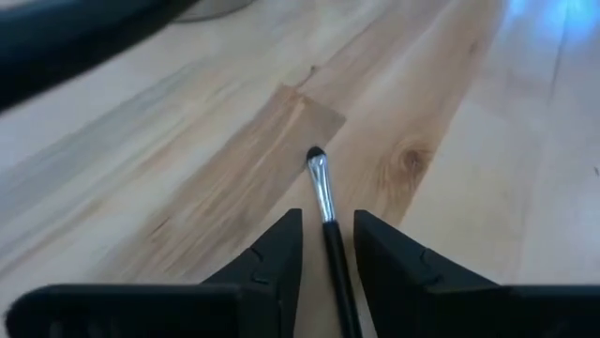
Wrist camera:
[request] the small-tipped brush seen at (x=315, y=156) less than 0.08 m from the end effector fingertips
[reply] Yes
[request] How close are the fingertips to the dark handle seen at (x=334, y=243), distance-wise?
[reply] 0.7 cm in a straight line.
